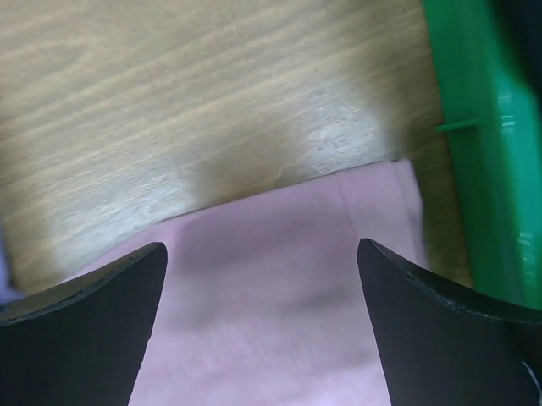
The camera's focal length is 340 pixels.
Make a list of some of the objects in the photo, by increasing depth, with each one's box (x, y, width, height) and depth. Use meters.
- green plastic bin: [423, 0, 119, 309]; 0.106 m
- pink cloth: [83, 162, 344, 244]; 0.174 m

